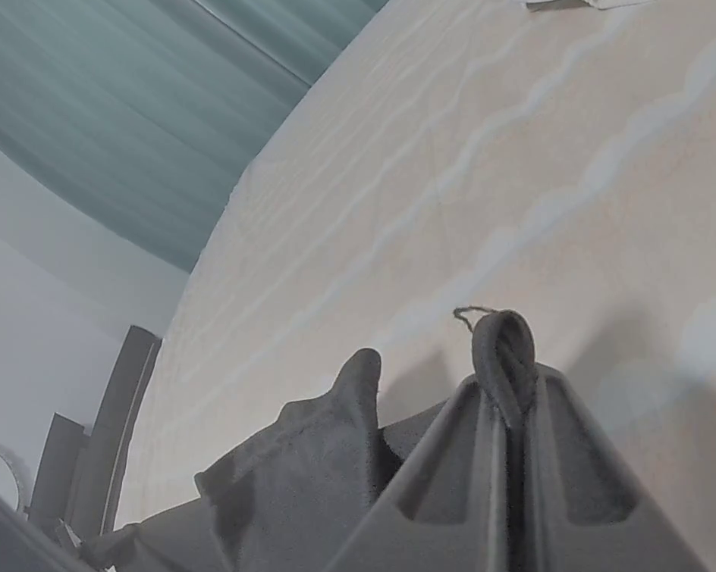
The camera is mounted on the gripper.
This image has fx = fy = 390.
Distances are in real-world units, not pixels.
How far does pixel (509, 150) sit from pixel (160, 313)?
267.4 centimeters.
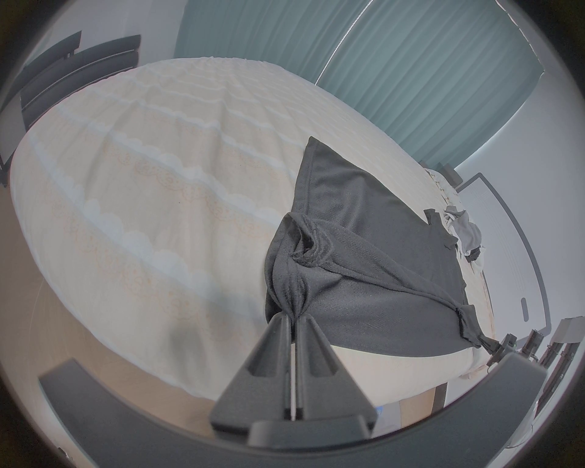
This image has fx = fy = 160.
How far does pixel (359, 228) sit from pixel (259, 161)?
14.4 centimeters.
